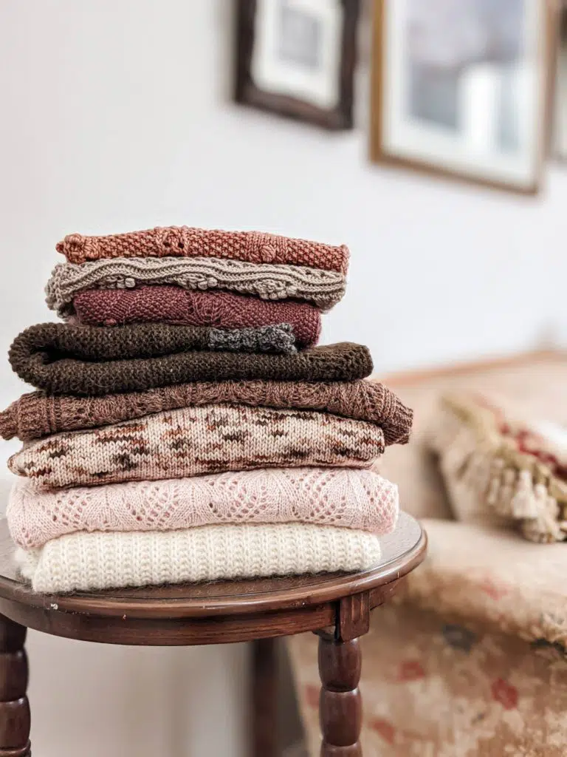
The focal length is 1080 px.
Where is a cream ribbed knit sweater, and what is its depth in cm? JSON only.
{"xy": [194, 557], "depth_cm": 95.6}
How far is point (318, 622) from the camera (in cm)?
96.1
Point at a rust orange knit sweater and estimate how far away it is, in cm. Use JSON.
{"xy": [207, 247], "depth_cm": 98.5}
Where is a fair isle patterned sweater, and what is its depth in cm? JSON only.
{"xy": [198, 444], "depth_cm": 95.3}
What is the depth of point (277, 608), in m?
0.929
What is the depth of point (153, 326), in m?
0.972
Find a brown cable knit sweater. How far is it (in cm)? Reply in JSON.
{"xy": [160, 359], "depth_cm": 96.0}
